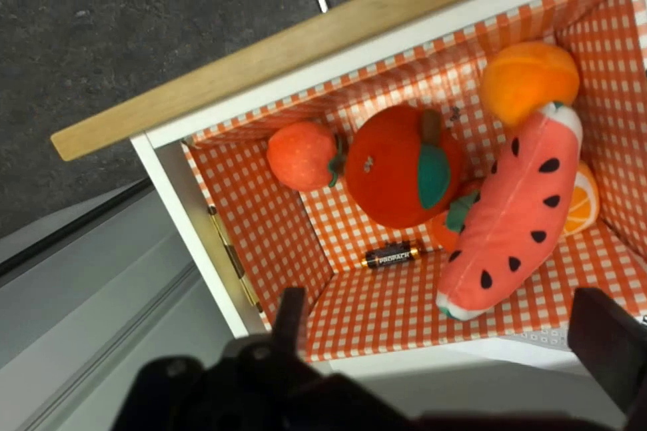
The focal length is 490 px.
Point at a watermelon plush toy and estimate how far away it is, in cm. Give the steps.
Pixel: (516, 218)
Opposite edges: (468, 319), (569, 108)
Span in pixels = √((569 - 468)² + (319 - 108)²) = 234 px
True span ≈ 13.6 cm
Distance = focal length · true span / span in pixels = 490 · 13.6 / 234 = 28.5 cm
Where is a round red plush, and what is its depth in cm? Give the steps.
Pixel: (302, 144)
Opposite edges: (267, 156), (334, 156)
Span in pixels = 334 - 267 = 67 px
True span ≈ 4.9 cm
Distance = focal length · true span / span in pixels = 490 · 4.9 / 67 = 35.8 cm
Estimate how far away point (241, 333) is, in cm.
38.2
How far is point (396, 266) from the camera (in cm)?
40.1
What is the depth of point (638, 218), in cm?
28.9
